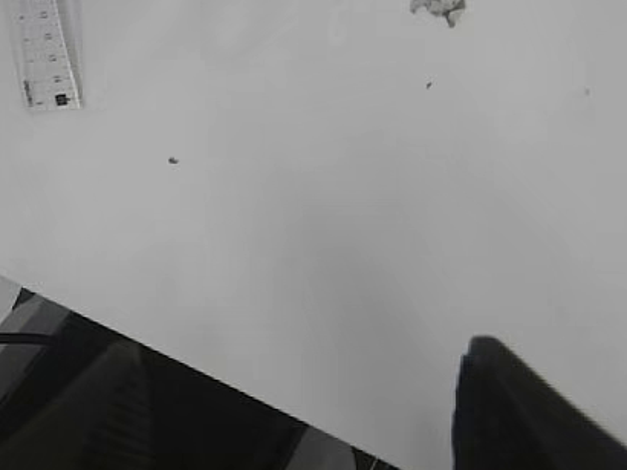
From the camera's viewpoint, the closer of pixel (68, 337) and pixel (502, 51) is pixel (502, 51).
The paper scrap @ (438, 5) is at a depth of 33.2cm.
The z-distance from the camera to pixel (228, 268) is 35.8cm.
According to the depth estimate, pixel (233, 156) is 35.1cm from the camera.
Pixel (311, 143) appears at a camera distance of 34.6cm.
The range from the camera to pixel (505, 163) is 33.7cm.
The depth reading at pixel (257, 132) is 34.9cm.
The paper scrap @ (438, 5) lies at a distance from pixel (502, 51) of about 3.5cm.
